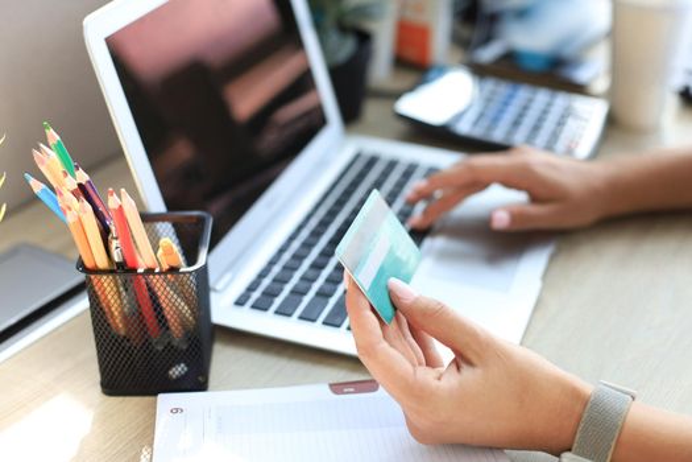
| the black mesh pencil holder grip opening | 8.3 cm |
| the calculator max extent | 18.9 cm |
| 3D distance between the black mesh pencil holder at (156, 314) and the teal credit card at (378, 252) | 15.0 cm |
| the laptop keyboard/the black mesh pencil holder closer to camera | The black mesh pencil holder |
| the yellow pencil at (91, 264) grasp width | 0.7 cm |
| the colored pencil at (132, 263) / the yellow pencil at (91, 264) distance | 2.6 cm |
